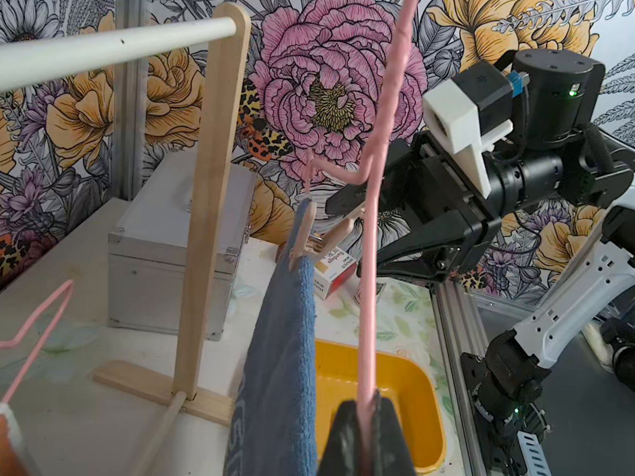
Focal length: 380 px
Prompt: Which one's nearer, pixel (144, 421) or pixel (54, 98)?
Response: pixel (144, 421)

Prompt: Which one's nearer, pixel (209, 103) or pixel (375, 8)?
Response: pixel (209, 103)

Prompt: Which one's nearer, pixel (215, 150) or pixel (627, 18)?
Response: pixel (215, 150)

Prompt: Straight-line distance, pixel (209, 103) to pixel (627, 18) in meters? Roughly is fine.
Response: 0.73

